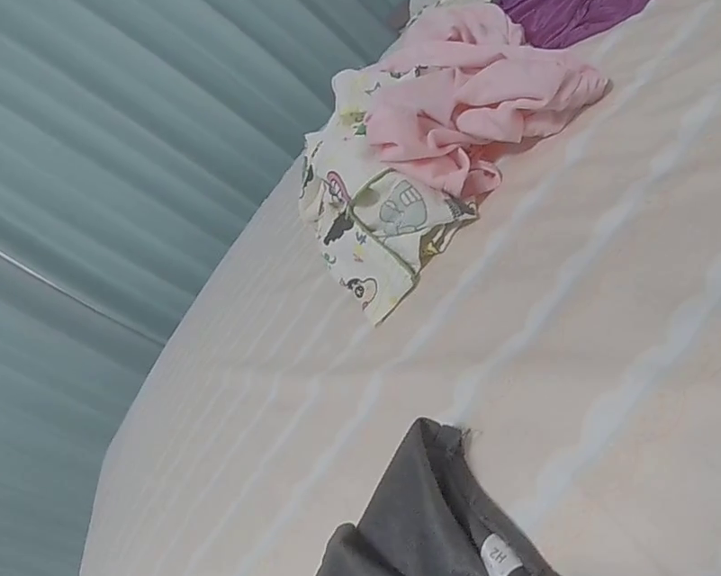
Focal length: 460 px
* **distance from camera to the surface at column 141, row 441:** 933mm.
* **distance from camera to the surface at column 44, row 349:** 1564mm.
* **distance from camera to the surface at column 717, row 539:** 103mm.
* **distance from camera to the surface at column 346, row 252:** 410mm.
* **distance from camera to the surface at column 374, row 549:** 208mm.
